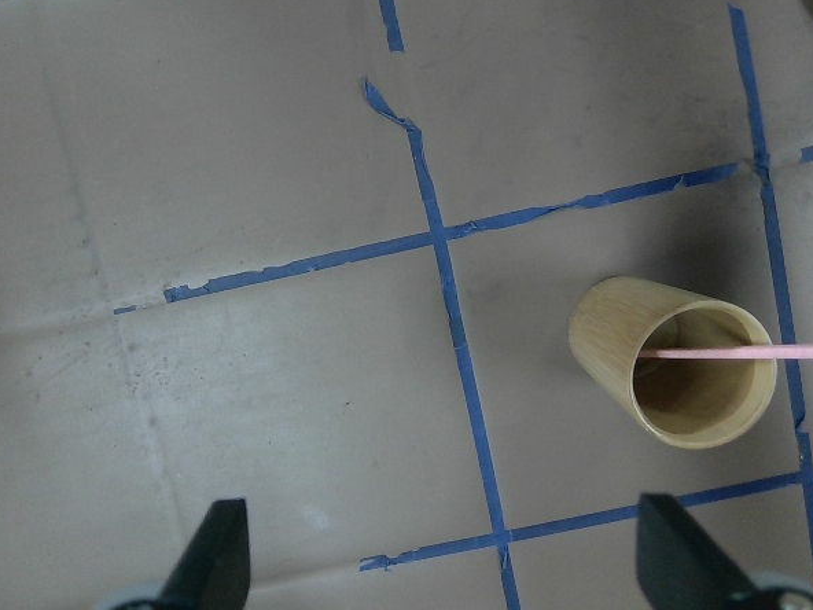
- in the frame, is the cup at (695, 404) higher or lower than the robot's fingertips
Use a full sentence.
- In the frame, the cup at (695, 404) appears higher than the robot's fingertips.
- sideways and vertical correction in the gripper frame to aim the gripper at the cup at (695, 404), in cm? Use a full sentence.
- The sideways and vertical offset from the gripper's axis to the cup at (695, 404) is 17 cm to the right and 4 cm down.
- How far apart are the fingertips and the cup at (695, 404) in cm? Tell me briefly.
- Distance from the fingertips to the cup at (695, 404): 29 cm.
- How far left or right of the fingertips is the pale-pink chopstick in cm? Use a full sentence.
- The left/right gap between the gripper fingers and the pale-pink chopstick measures 19 cm to the right.
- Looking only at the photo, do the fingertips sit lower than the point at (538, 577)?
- No.
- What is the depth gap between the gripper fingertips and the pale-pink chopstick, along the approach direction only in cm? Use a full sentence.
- The fingertips would come level with the pale-pink chopstick after a forward move of 18 cm.
